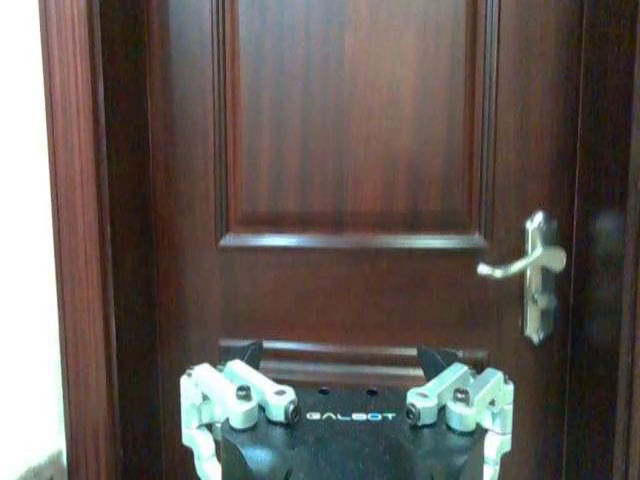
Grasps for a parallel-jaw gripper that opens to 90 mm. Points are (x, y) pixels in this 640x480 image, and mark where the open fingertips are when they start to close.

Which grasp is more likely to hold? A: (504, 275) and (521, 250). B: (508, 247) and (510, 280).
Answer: B

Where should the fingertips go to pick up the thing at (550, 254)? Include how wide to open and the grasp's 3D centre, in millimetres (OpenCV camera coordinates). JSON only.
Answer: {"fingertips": [[511, 246], [513, 278]], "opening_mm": 37, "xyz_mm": [275, 21, 473]}

